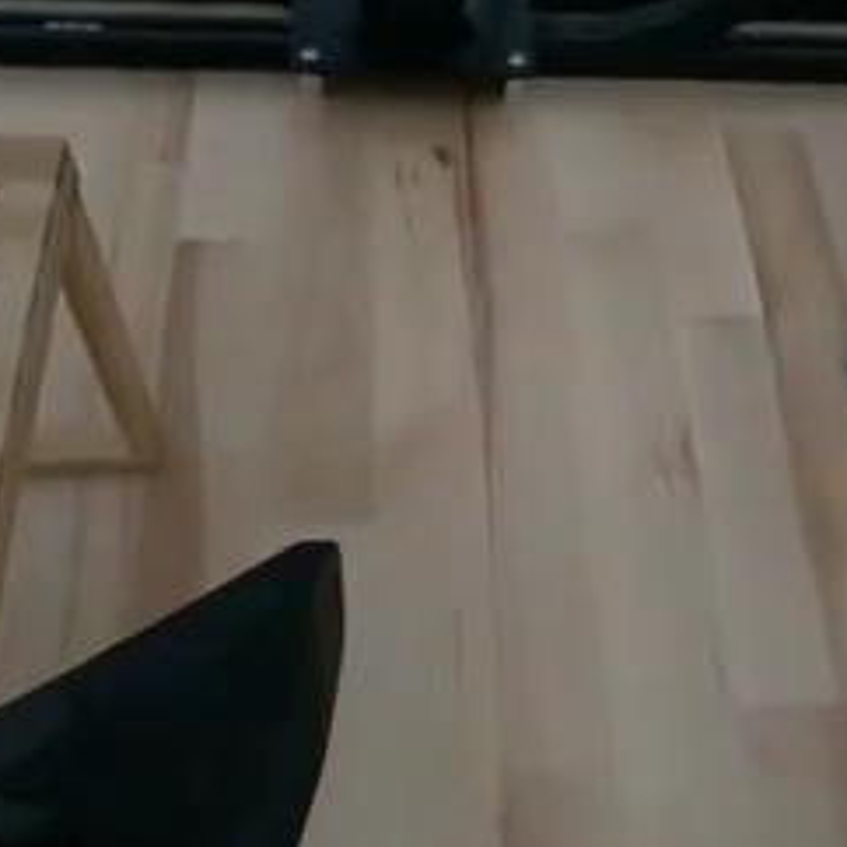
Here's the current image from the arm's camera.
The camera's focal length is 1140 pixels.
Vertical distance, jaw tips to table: 31.9 cm
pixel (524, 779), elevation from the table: 0.0 cm
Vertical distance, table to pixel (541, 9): 1.6 cm
